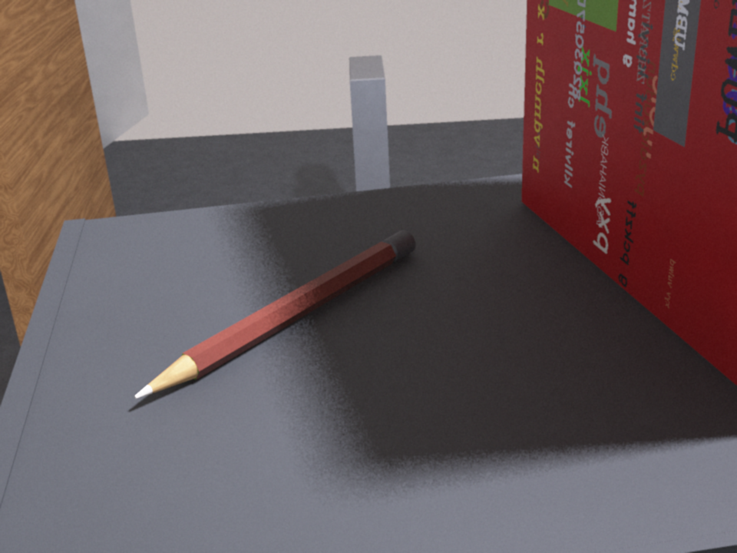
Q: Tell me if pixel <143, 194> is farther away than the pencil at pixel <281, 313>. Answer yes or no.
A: Yes.
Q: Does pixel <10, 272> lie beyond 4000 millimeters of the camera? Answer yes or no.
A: No.
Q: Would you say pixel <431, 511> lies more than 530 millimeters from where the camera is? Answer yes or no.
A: No.
